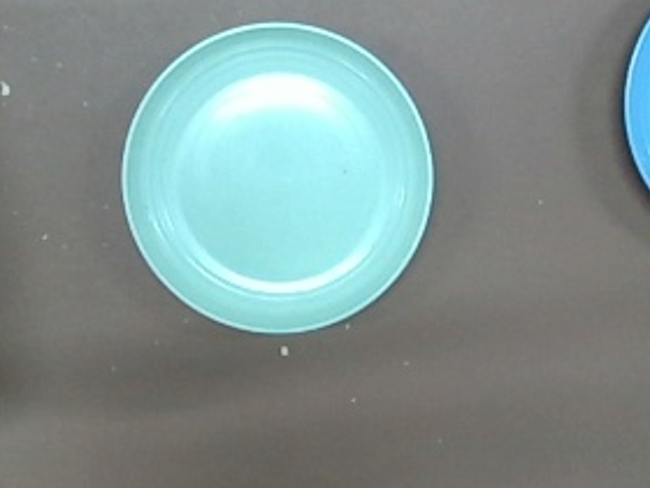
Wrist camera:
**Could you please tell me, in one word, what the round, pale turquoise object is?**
Plate

**Work out how far pixel x=22, y=152 is from the pale green plate @ x=277, y=177. (Unit: millimeters)**
169 millimeters

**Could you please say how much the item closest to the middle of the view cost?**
I'm sorry, but its price can't be told from a photo.

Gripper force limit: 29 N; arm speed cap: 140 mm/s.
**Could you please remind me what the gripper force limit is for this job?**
It is 29 N.

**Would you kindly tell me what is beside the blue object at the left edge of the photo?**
The blue object is actually at the right edge of the photo, not the left.

